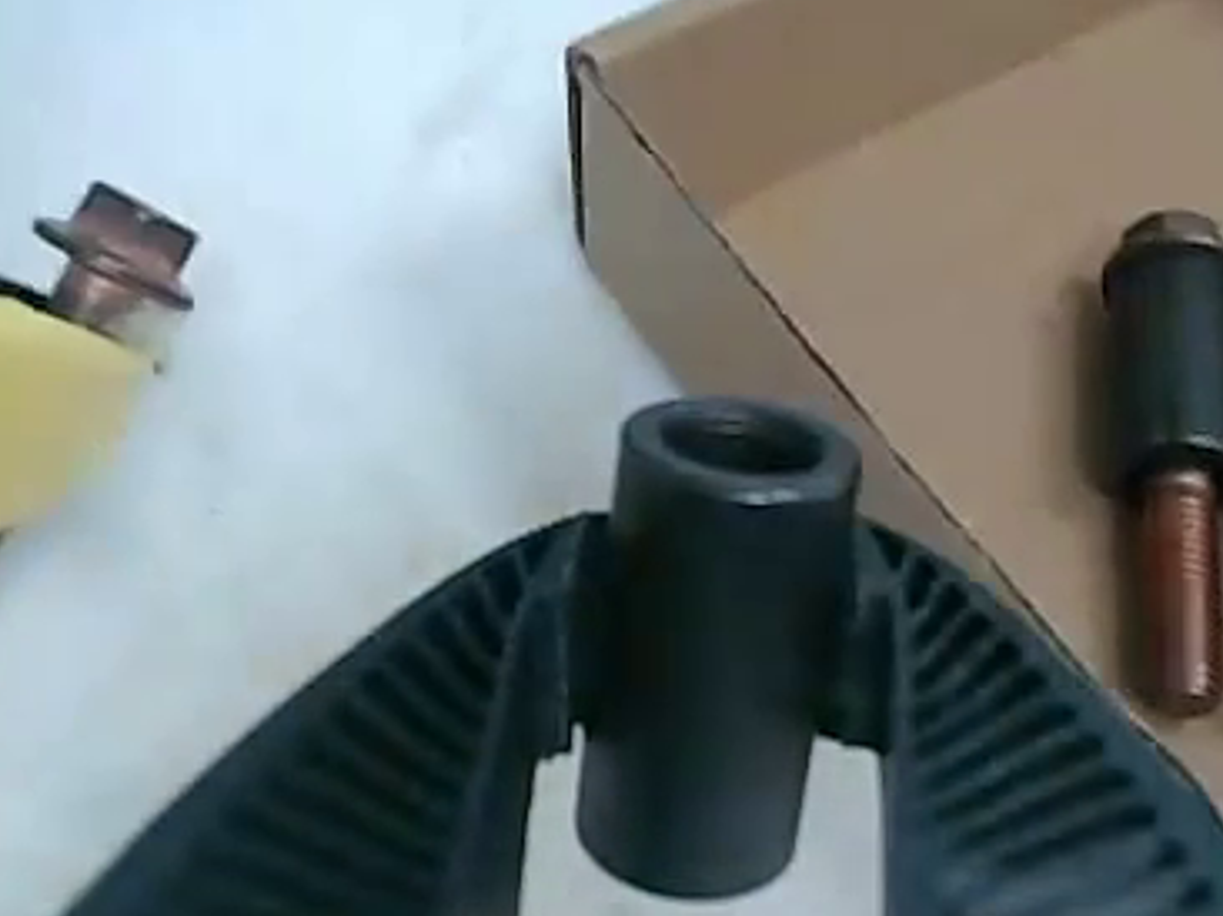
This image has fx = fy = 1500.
Set the gripper width for the short black cylindrical sleeve located at (x=723, y=680): how wide is it?
=> My estimate is 0.8 inches.
Guess the length of the short black cylindrical sleeve located at (x=723, y=680).
=> Maybe 1.6 inches.
Let me know the depth of the short black cylindrical sleeve located at (x=723, y=680).
=> Depth: 4.6 inches.
